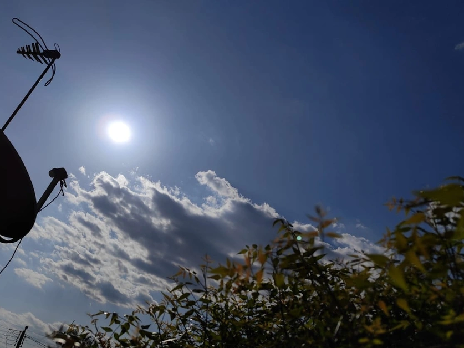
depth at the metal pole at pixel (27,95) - 2.590 metres
